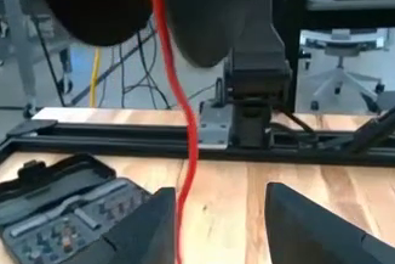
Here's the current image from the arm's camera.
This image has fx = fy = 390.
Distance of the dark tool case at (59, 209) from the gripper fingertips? 36.8 cm
